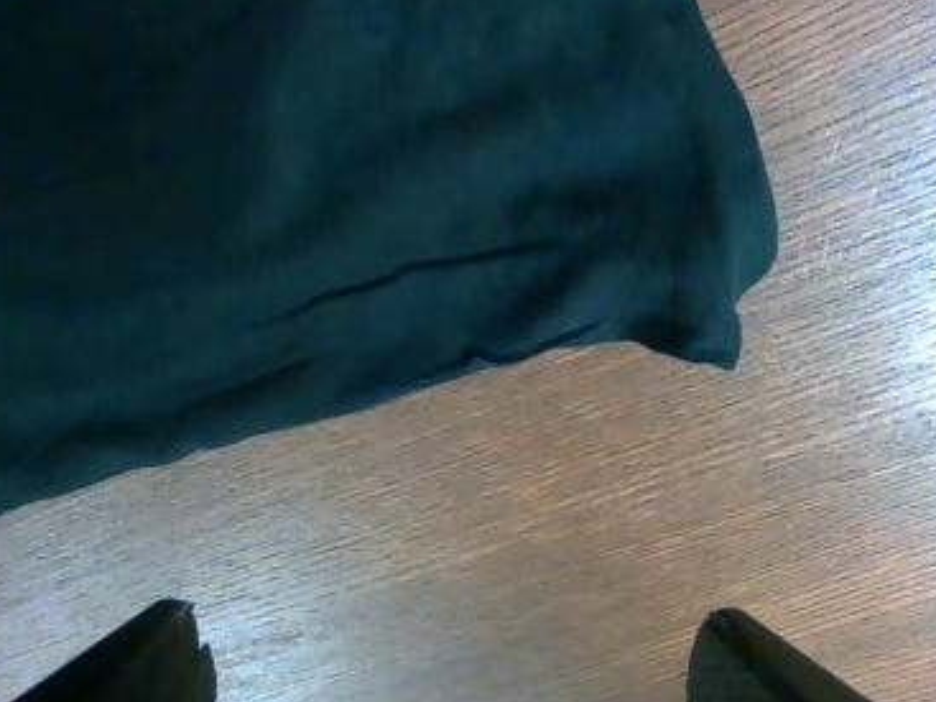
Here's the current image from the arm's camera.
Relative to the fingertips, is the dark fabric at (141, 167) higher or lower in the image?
In the image, the dark fabric at (141, 167) appears higher than the fingertips.

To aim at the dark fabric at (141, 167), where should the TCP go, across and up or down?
About 3.0 in to the left and 1.1 in up.

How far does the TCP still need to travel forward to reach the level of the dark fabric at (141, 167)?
About 5.1 in along the axis.

